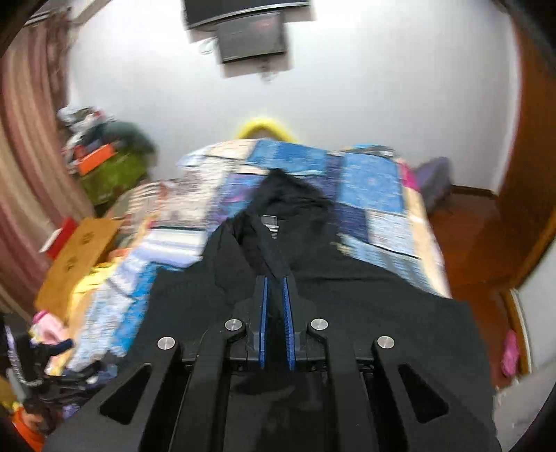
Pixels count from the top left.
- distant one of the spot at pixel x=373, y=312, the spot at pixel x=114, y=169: the spot at pixel x=114, y=169
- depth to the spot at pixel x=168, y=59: 94.8 cm
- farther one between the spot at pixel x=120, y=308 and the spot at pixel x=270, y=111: the spot at pixel x=270, y=111
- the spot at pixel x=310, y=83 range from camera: 104.1 cm
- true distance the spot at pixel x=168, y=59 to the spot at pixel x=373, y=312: 163.3 cm
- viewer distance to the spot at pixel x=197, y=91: 112.4 cm
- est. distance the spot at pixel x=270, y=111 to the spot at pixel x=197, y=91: 51.3 cm
